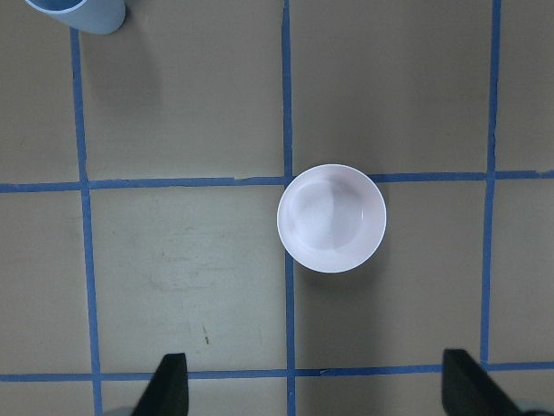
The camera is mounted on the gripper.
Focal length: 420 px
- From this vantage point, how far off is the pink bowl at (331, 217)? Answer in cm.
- 49 cm or so.
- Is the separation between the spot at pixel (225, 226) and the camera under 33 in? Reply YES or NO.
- YES.
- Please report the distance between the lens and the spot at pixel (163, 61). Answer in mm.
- Looks like 479 mm.
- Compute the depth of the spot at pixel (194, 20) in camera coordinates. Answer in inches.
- I'd say 19 in.
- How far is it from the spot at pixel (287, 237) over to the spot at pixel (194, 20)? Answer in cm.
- About 27 cm apart.
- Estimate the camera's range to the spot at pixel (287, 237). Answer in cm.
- Roughly 47 cm from the viewpoint.
